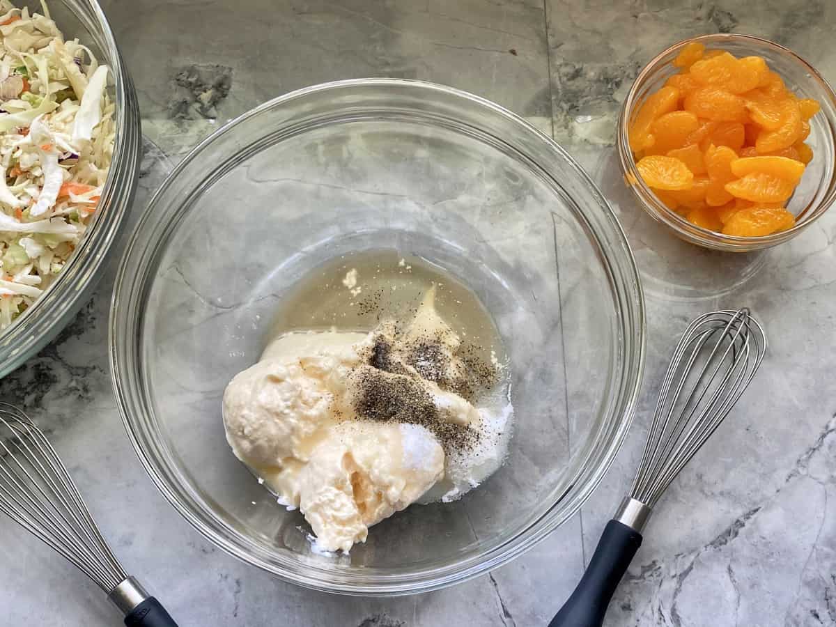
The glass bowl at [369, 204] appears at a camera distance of 54.5 centimetres.
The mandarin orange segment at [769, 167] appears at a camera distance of 51.3 centimetres.
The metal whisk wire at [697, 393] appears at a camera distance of 53.6 centimetres.
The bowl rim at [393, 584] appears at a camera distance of 49.3 centimetres.
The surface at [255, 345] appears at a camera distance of 53.8 centimetres.
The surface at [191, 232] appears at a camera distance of 52.3 centimetres.
